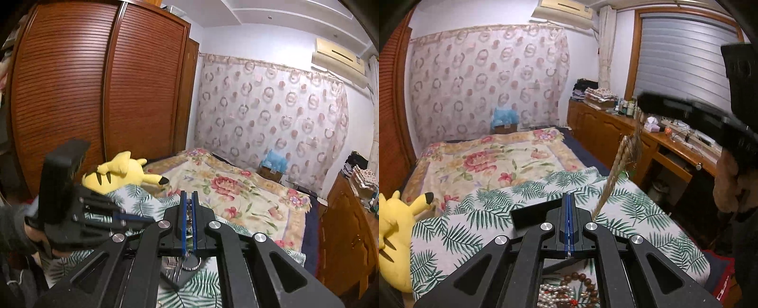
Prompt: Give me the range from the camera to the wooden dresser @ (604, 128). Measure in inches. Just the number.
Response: 64.3

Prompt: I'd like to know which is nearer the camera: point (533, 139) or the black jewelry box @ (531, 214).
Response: black jewelry box @ (531, 214)

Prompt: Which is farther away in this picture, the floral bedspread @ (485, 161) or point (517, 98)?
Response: point (517, 98)

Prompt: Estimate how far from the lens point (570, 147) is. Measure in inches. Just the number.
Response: 49.7

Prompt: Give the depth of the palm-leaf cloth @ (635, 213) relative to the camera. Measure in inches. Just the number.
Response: 13.9

